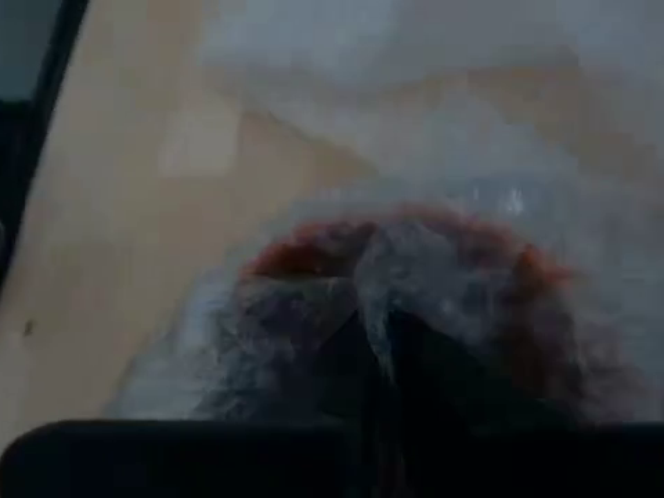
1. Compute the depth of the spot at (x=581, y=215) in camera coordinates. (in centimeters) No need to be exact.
19 cm
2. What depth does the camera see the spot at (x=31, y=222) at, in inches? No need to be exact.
9 in
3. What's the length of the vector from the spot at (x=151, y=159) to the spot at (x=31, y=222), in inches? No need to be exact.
3 in
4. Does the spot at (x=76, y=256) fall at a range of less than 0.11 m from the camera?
No
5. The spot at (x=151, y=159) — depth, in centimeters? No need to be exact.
24 cm
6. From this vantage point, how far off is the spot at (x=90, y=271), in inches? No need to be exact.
9 in
